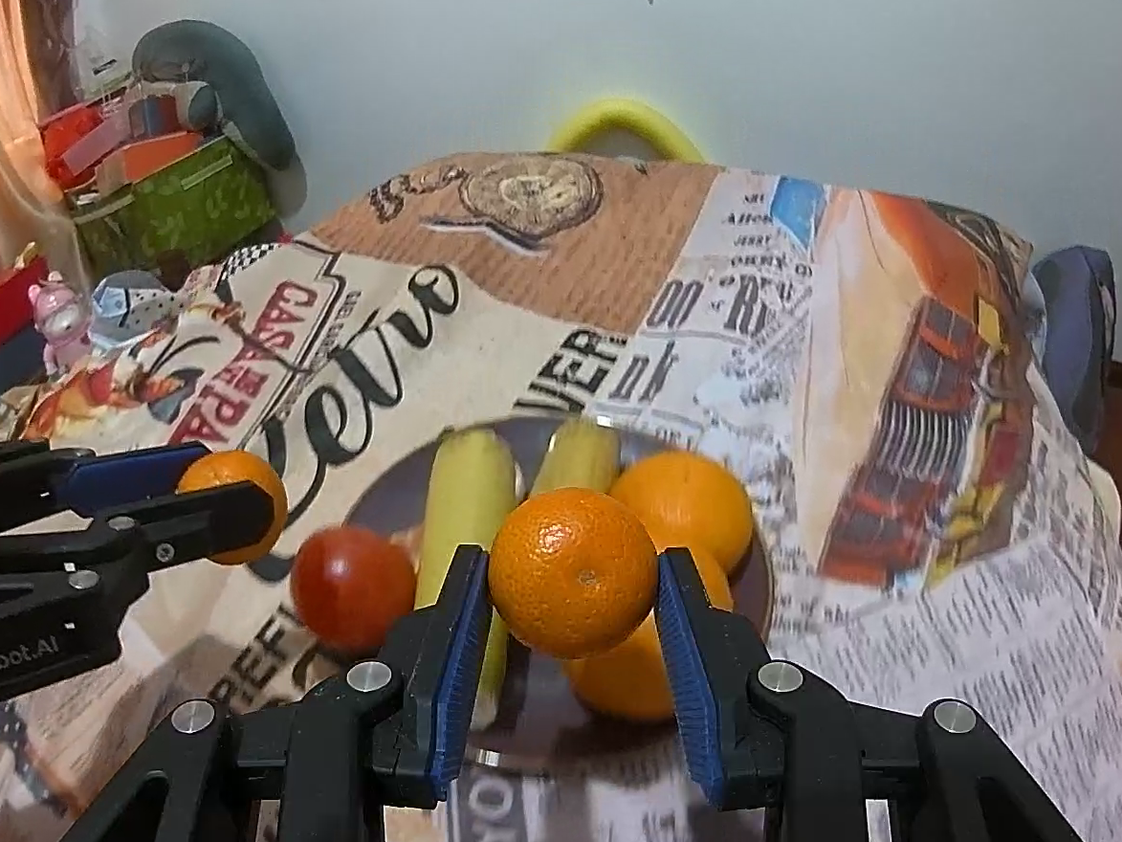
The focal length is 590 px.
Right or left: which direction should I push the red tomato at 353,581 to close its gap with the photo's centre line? Right.
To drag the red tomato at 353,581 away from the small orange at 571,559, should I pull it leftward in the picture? Yes.
